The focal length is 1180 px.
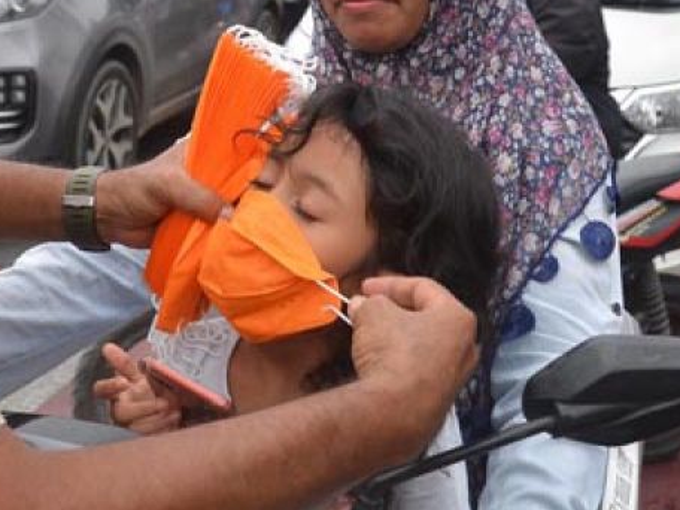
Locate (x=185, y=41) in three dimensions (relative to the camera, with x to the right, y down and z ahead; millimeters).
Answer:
(-939, -1299, 7030)

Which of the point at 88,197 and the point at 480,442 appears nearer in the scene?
the point at 480,442

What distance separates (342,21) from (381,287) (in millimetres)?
802

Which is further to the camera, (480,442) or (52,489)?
(480,442)

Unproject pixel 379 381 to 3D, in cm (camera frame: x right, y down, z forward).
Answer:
(4, 12, 113)

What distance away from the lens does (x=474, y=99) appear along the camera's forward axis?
1897 millimetres

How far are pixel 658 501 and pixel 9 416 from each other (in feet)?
9.01

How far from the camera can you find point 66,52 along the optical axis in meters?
5.62

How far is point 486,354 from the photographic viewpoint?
69.9 inches

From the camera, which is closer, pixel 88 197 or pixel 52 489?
pixel 52 489

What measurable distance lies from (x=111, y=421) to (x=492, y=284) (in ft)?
2.07

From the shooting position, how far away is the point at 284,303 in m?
1.36

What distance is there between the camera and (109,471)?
101cm

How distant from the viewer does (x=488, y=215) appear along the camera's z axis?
5.17ft

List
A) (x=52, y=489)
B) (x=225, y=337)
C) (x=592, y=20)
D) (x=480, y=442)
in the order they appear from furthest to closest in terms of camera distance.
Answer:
(x=592, y=20), (x=225, y=337), (x=480, y=442), (x=52, y=489)

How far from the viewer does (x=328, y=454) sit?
1.07 m

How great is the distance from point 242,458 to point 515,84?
3.38ft

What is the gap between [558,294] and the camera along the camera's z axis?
1.76 metres

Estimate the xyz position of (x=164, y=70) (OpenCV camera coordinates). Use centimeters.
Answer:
(-103, -108, 681)

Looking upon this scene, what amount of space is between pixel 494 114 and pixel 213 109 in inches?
20.3

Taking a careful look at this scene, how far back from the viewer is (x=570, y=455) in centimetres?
161

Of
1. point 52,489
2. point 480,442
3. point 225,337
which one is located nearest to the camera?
point 52,489

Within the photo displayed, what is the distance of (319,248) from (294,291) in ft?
0.35
